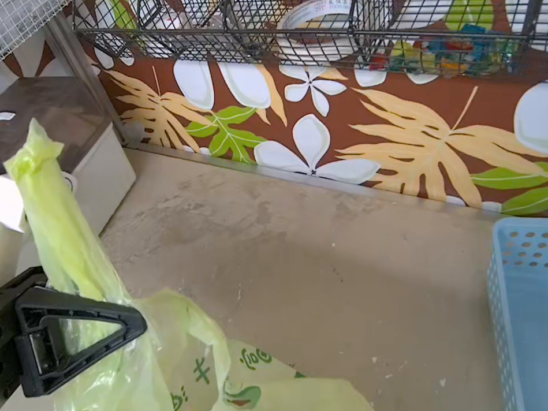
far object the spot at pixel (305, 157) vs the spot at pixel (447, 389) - the spot at pixel (305, 157)
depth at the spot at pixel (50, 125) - 0.552 m
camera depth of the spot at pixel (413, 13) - 0.460 m
